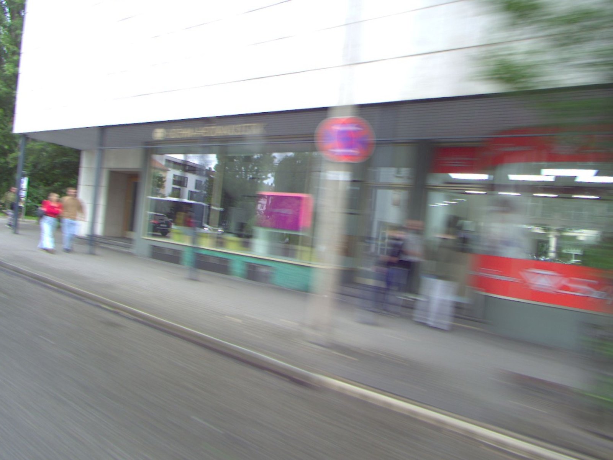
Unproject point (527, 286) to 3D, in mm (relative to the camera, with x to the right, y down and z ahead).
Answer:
(3905, 956, 6622)

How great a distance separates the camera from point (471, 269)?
797 centimetres

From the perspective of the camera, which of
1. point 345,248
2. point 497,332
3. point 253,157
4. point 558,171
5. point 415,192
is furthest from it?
point 253,157

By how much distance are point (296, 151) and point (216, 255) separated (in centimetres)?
370

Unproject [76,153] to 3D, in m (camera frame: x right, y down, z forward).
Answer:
(-9.90, -3.14, 16.48)

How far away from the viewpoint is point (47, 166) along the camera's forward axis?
16.7 metres

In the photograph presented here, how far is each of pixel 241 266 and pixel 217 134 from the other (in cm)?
337

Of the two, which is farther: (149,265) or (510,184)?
(149,265)

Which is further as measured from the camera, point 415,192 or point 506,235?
point 415,192

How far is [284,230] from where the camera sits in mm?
9769

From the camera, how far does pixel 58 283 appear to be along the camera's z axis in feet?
23.3

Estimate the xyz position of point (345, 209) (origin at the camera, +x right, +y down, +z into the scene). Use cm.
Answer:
(135, -67, 1307)

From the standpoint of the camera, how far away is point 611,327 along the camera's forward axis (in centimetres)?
357

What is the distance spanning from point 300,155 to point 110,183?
27.3ft

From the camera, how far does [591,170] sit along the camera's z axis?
6873 mm

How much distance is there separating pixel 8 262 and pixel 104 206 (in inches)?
270

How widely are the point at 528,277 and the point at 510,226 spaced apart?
941mm

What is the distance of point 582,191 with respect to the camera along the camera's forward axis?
841 cm

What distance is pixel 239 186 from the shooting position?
1465cm

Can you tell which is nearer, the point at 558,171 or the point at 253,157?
the point at 558,171

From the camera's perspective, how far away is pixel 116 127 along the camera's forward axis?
10726 millimetres

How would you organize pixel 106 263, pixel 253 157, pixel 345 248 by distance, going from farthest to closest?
pixel 253 157 → pixel 345 248 → pixel 106 263

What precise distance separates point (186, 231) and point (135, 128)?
4.93 m
